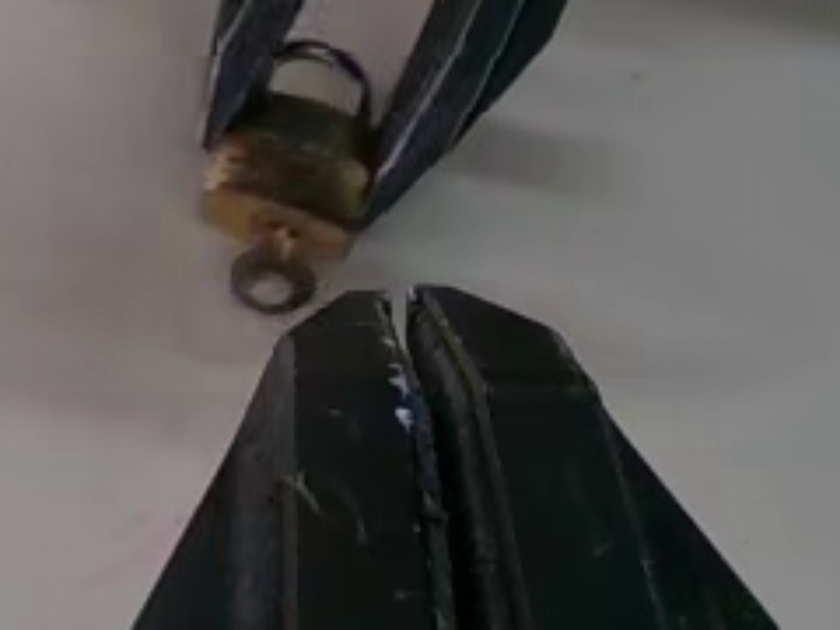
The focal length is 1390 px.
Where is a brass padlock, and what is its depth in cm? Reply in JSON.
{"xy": [292, 169], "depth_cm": 19.4}
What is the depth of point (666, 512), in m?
0.073
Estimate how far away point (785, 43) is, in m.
0.237
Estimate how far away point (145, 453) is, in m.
0.172
